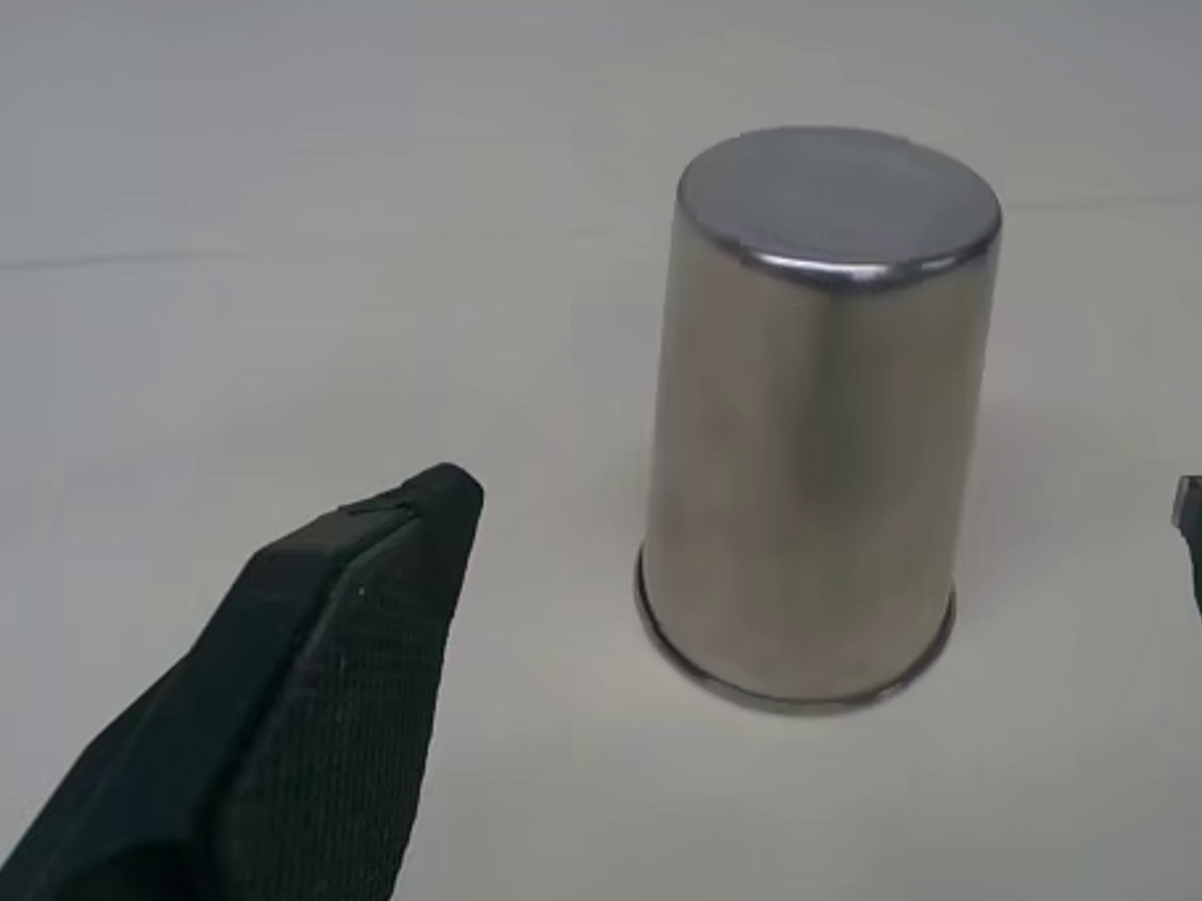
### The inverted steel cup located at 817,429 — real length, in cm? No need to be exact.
around 11 cm

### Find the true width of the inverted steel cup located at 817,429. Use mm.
around 56 mm

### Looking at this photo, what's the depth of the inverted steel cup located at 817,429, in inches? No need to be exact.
around 7 in

